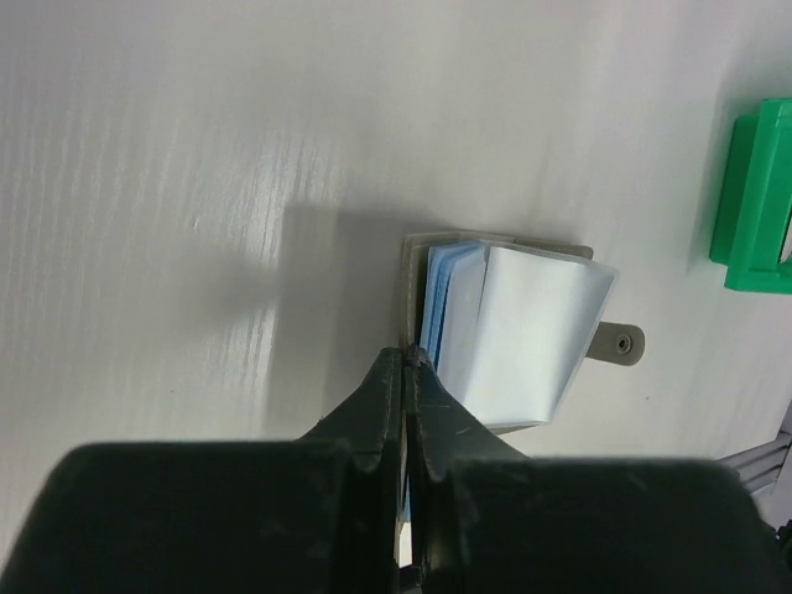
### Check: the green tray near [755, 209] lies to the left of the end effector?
no

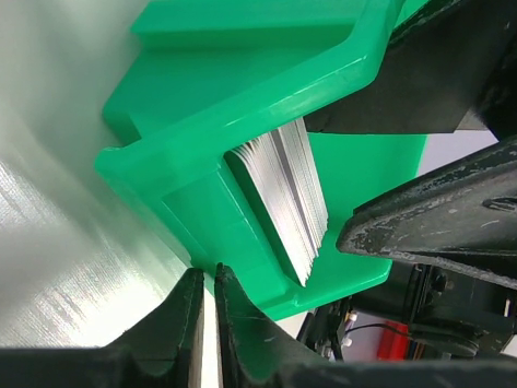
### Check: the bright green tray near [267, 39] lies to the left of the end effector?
no

